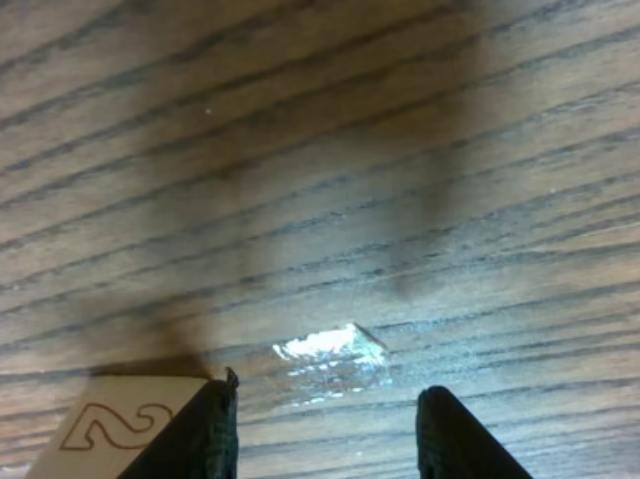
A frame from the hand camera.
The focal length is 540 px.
By my estimate, pixel (308, 137) is 0.097 m from the camera.
By my estimate, pixel (181, 469) is 0.066 m from the camera.
By my estimate, pixel (63, 360) is 0.126 m from the camera.
By my estimate, pixel (300, 245) is 0.108 m from the camera.
By my estimate, pixel (462, 301) is 0.112 m from the camera.
By my estimate, pixel (320, 131) is 0.097 m from the camera.
